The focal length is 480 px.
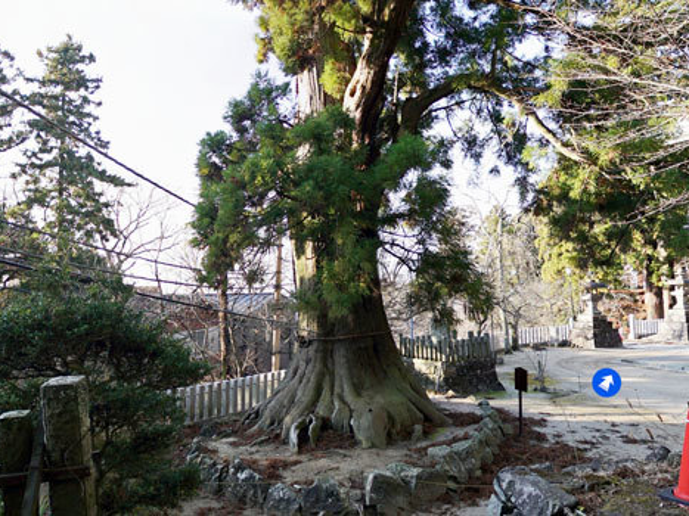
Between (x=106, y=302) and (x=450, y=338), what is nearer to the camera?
(x=106, y=302)

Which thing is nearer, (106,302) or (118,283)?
(106,302)

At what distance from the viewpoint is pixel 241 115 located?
337 inches

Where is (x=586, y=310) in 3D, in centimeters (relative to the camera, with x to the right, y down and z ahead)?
(1159, 250, 2248)

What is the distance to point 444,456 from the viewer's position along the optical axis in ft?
19.4

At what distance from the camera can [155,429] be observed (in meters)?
4.06

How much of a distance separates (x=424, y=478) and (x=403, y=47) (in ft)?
25.1

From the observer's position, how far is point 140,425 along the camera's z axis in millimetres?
4095

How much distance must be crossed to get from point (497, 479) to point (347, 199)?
3464 millimetres

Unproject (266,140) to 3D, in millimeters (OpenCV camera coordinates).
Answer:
(-1089, -1647, 6815)

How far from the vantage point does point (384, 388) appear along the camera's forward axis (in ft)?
25.9

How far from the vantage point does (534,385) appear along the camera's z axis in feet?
41.9

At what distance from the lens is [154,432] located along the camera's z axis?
4.05m

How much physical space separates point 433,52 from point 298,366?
6.64 m

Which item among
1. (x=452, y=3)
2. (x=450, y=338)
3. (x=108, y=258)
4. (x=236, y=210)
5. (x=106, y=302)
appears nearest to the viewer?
(x=106, y=302)

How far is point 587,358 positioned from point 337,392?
46.1ft

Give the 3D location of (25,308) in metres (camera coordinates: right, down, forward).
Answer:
(-2.55, 0.41, 3.99)

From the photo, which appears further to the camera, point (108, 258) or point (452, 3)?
point (108, 258)

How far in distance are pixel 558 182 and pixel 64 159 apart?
55.0ft

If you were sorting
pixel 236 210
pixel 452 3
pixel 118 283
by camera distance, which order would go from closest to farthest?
1. pixel 236 210
2. pixel 118 283
3. pixel 452 3

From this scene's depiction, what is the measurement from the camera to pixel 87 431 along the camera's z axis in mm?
2624

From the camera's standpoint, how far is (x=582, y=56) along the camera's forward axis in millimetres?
5683

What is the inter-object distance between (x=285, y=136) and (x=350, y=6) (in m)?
2.06
